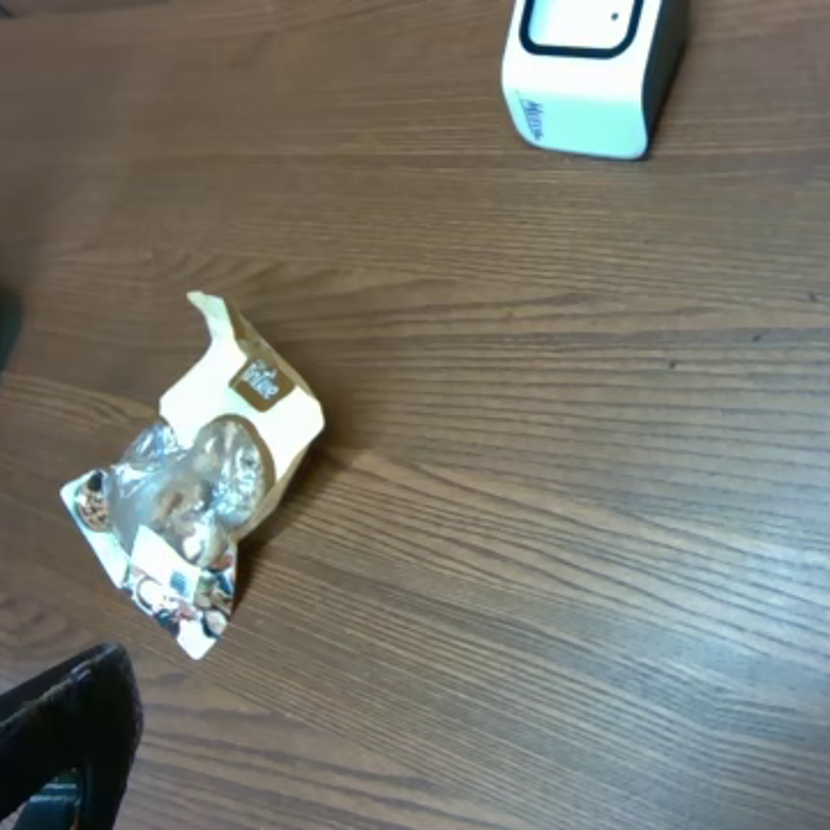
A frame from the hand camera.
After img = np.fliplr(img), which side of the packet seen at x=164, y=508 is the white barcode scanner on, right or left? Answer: Left.
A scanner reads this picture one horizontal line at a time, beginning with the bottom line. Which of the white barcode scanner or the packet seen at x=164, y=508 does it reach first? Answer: The packet.
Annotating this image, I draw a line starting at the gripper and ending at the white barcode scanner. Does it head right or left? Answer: Right.
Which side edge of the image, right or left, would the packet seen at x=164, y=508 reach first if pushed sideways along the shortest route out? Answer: Left.
